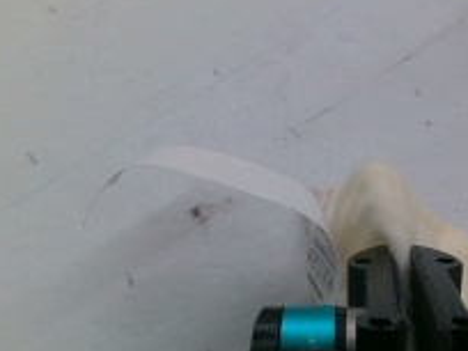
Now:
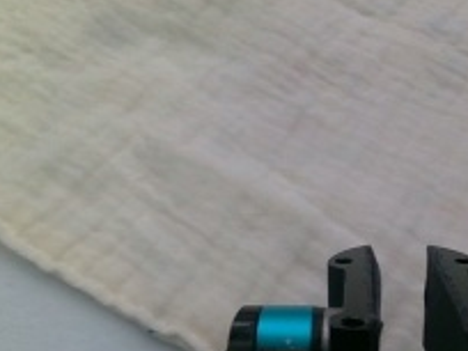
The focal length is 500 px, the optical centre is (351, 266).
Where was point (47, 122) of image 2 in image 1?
hidden
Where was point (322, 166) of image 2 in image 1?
out of view
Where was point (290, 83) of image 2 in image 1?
out of view
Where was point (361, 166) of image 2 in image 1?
out of view
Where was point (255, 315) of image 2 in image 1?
on the gripper
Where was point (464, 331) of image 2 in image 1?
on the gripper
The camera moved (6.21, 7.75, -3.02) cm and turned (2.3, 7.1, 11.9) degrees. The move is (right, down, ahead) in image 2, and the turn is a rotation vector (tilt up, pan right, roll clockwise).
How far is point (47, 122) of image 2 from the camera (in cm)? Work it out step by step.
Match in image 1: hidden, so can't triangulate
Depth ≈ 15.6 cm
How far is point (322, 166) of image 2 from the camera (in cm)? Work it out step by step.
Match in image 1: out of view, so can't triangulate
Depth ≈ 15.3 cm
